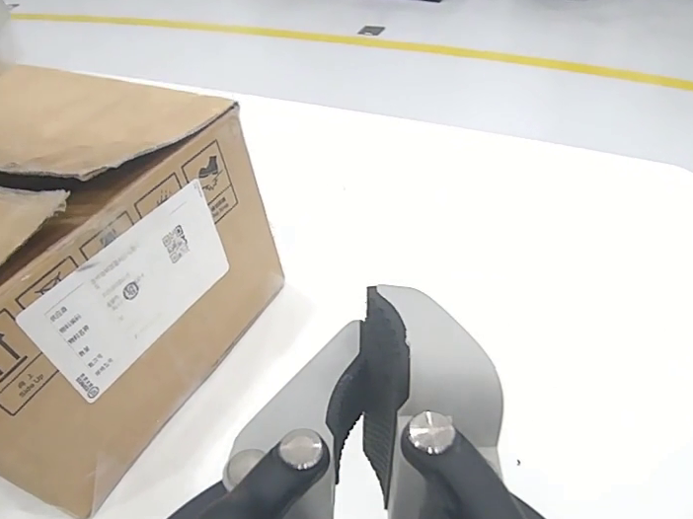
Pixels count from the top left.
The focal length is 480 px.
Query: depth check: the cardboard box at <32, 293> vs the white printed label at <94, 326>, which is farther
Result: white printed label
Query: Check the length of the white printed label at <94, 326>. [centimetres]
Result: 12.7
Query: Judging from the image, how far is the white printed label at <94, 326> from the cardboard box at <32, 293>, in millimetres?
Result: 42
